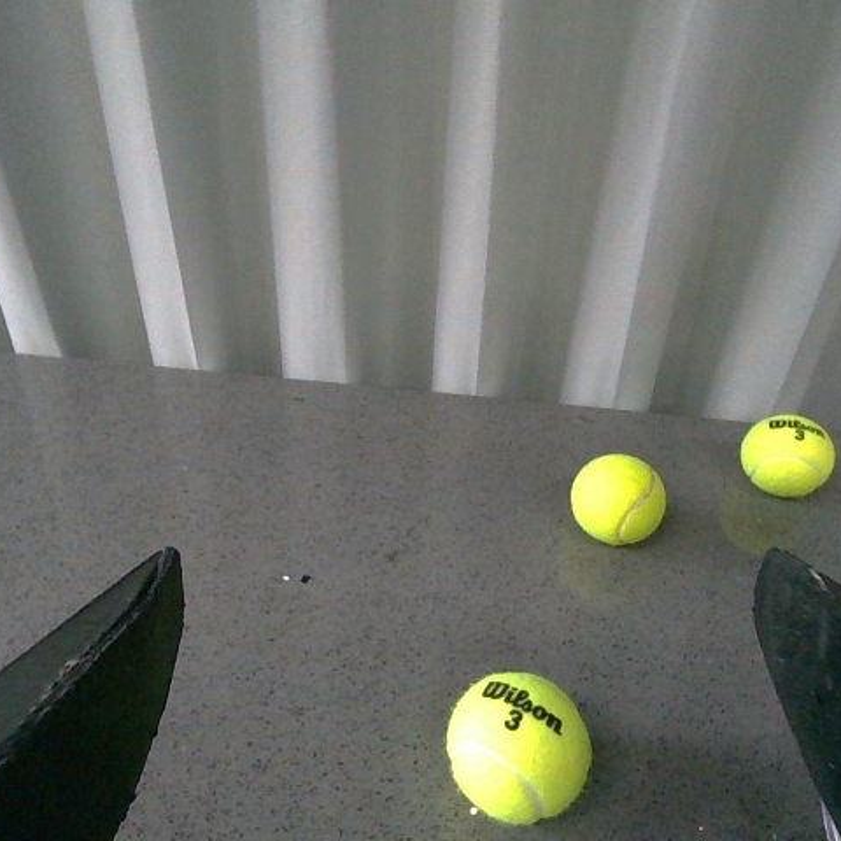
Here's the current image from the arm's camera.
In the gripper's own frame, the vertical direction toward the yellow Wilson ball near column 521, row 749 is down.
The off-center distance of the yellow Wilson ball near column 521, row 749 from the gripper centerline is 4.7 centimeters right.
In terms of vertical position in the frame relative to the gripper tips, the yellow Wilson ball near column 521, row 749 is further down.
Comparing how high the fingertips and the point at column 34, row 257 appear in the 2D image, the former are lower.
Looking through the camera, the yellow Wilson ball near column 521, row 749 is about 31.7 centimeters away.
